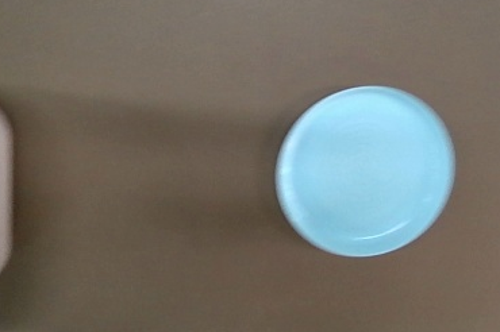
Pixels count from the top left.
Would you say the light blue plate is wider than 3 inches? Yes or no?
Yes.
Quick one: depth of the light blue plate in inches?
22.2 inches.
